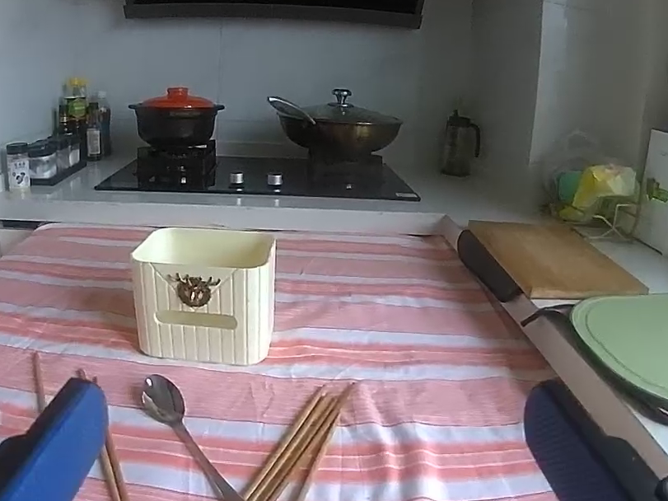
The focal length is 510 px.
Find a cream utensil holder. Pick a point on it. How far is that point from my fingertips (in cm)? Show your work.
Where the fingertips would meet: pixel (318, 370), depth ≈ 12.9 cm
Cream utensil holder: pixel (201, 287), depth ≈ 54.4 cm
Ahead = object depth - fingertip depth = 54.4 - 12.9 = 41.5 cm
Right of the fingertips ≈ -12.4 cm
Down from the fingertips ≈ 2.6 cm
Straight-line distance = √(ahead² + right² + down²) = √(41.5² + (-12.4)² + 2.6²) = 43.4 cm
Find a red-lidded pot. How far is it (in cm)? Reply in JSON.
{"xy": [174, 120], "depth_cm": 118.9}
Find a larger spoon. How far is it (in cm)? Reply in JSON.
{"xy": [160, 395], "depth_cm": 48.4}
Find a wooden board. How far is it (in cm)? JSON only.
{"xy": [549, 261], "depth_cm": 73.7}
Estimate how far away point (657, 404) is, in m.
0.396
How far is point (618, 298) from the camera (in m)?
0.619
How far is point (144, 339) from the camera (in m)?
0.574
